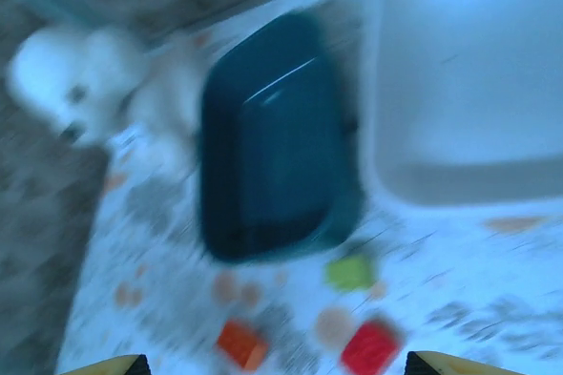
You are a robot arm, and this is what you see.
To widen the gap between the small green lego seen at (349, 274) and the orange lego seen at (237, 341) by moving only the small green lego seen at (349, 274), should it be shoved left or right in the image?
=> right
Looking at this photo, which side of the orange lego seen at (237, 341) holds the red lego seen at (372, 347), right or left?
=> right
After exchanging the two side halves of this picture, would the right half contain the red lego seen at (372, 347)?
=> no
